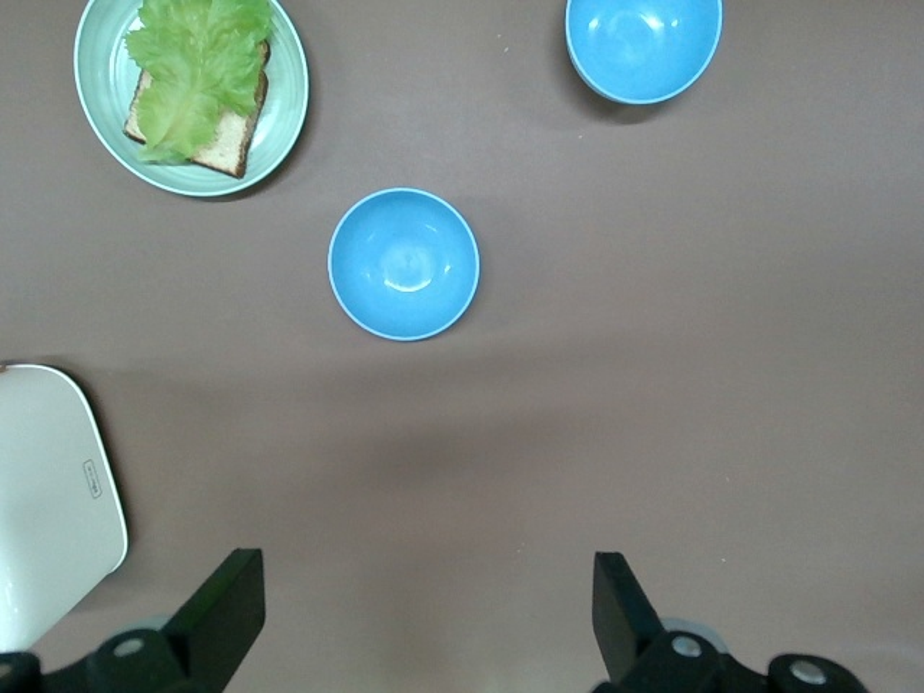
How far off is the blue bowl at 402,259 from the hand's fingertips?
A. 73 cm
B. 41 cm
B
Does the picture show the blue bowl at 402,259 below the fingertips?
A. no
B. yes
A
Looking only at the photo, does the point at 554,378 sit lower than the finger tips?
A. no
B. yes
A
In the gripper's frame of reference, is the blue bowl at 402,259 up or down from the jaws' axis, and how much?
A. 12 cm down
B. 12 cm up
B
